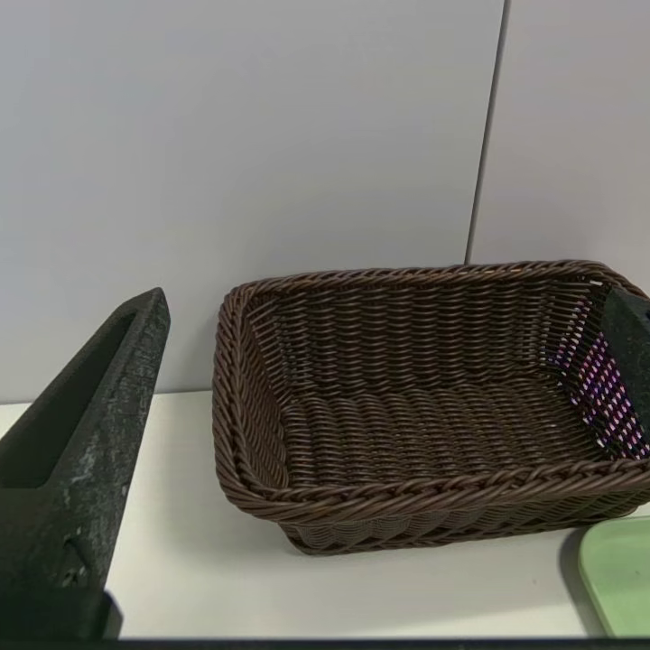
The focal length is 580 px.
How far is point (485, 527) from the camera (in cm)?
36.0
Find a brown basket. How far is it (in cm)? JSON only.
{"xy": [424, 418], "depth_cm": 44.7}
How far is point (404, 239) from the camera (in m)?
0.43
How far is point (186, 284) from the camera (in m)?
0.43
